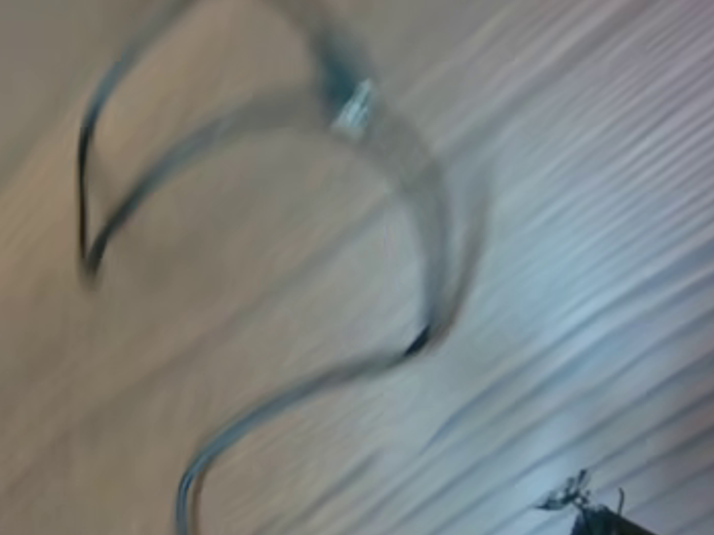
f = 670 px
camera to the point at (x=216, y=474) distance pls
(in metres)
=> About 0.308 m.
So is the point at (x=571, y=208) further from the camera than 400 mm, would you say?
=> no
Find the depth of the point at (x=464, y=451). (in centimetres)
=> The depth is 26.9 cm.
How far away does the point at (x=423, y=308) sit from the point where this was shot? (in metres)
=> Estimated at 0.279 m.
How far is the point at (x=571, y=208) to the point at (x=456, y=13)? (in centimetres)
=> The distance is about 9.2 cm.
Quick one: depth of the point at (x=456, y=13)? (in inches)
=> I'd estimate 11.2 in.
